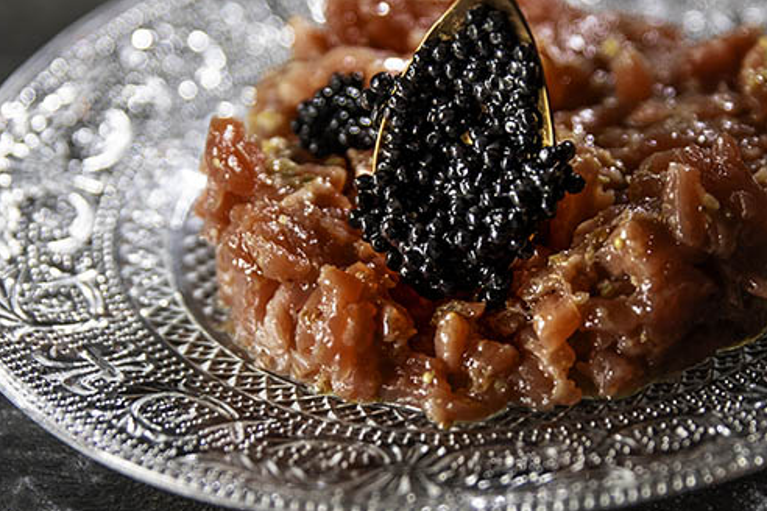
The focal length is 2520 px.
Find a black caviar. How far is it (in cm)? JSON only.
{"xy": [454, 159], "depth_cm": 42.2}
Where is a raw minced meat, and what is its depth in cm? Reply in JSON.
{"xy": [602, 250], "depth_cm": 41.4}
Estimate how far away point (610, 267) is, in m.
0.413
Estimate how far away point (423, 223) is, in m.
0.419
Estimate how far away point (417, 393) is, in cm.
41.0
